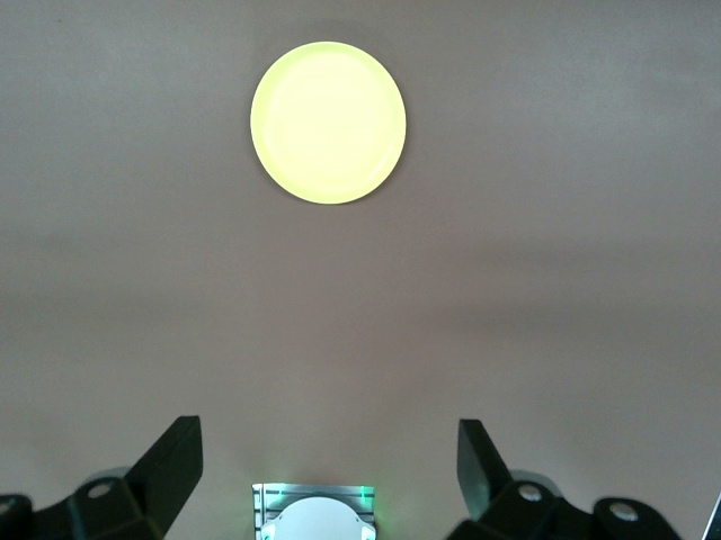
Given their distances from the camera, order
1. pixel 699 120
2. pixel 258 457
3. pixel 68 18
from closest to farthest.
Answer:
1. pixel 68 18
2. pixel 699 120
3. pixel 258 457

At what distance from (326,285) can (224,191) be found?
0.585ft

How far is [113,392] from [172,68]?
0.46 m

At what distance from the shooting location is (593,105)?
21.00 inches

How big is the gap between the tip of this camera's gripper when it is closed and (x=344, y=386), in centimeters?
48.4

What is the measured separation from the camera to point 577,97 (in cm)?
53.0

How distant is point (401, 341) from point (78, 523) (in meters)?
0.54

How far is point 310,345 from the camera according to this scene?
2.022 ft

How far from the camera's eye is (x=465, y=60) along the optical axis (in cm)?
51.7

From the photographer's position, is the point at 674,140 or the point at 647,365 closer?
the point at 674,140

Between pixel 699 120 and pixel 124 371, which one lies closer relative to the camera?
pixel 699 120

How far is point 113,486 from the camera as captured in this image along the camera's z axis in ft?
0.36

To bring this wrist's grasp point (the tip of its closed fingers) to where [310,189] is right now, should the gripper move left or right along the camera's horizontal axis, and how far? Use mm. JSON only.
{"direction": "left", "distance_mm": 56}

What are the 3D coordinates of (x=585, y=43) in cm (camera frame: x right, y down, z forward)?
(26.4, -27.2, 51.4)

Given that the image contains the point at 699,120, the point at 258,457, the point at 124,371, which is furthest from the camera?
the point at 258,457

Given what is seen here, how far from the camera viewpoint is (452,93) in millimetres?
528

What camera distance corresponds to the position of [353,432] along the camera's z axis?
65.8cm

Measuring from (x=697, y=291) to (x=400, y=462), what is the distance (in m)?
0.50

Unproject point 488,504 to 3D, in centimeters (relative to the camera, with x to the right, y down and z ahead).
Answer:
(3.3, 6.1, 11.3)

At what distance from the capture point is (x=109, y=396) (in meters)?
0.63

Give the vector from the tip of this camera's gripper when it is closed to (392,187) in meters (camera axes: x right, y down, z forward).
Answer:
(0.048, -0.168, 0.394)

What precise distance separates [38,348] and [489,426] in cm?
66.4

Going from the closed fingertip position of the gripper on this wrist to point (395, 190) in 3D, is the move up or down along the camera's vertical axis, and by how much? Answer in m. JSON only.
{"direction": "up", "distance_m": 0.164}

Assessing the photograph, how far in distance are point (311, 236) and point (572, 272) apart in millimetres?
358

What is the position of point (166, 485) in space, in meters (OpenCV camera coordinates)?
(-0.056, 0.061, 0.123)

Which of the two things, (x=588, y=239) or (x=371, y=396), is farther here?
(x=371, y=396)

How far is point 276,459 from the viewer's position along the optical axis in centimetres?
66.9
